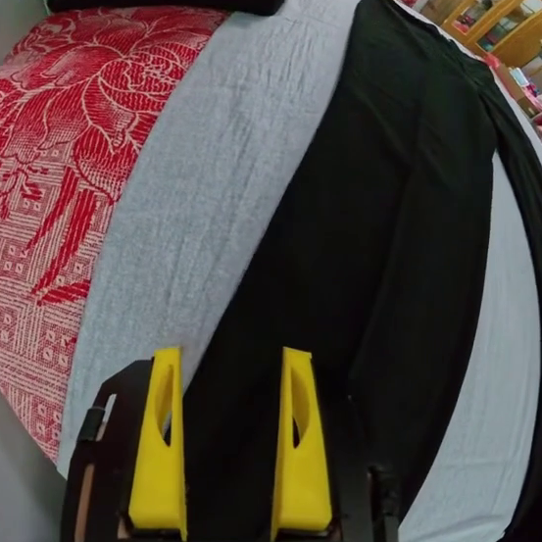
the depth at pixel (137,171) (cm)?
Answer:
It's about 19.3cm away.
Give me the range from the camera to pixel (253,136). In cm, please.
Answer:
Roughly 22.8cm.
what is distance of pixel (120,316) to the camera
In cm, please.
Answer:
Pixel (120,316) sits about 16.0cm away.
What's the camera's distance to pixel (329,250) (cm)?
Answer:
It's roughly 21.3cm from the lens.
